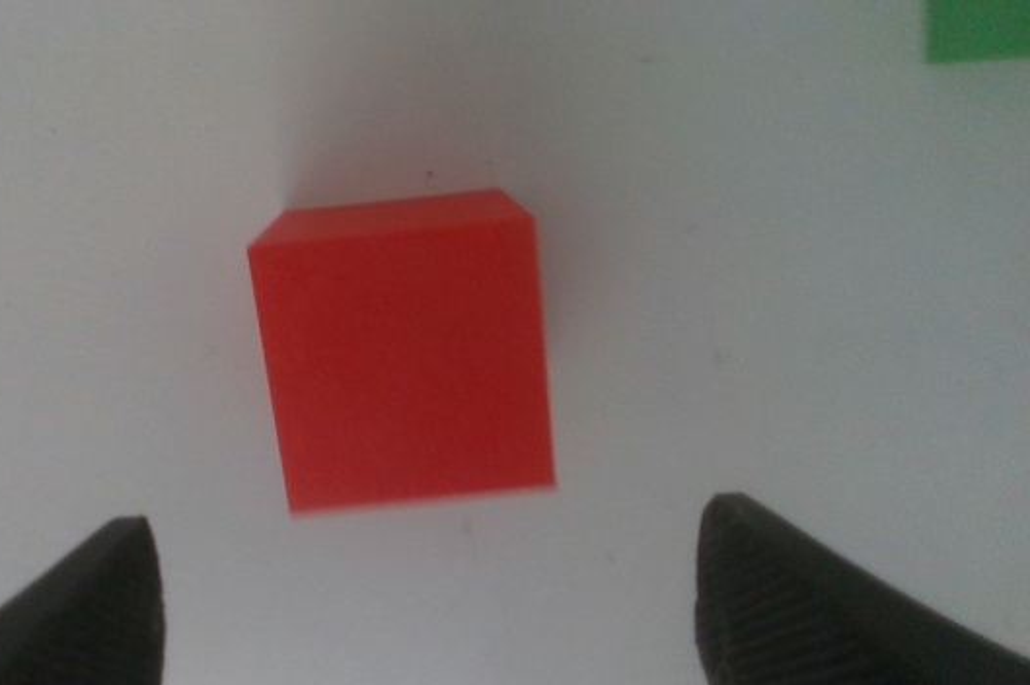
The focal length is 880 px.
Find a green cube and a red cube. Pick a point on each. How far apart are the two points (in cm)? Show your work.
Green cube: at (974, 30), depth ≈ 18.0 cm
Red cube: at (405, 351), depth ≈ 14.3 cm
Difference in the image plane ≈ 13.3 cm
Depth difference = 18.0 - 14.3 = 3.7 cm
Total distance = √(difference in the image plane² + depth difference²) = √(13.3² + 3.7²) = 13.8 cm
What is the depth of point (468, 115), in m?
0.19
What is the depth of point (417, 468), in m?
0.15
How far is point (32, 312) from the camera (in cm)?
19.4
